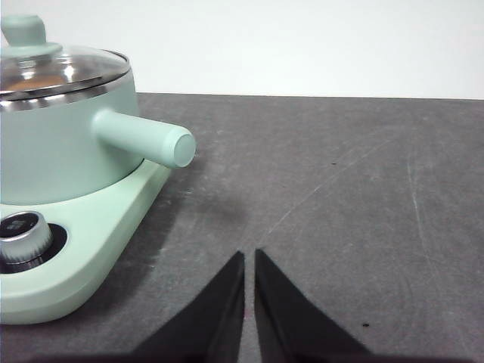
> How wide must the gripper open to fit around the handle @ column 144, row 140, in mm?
29 mm
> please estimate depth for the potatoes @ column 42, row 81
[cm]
25.1 cm
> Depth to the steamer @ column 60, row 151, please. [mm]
268 mm
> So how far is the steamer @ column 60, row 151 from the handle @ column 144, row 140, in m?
0.073 m
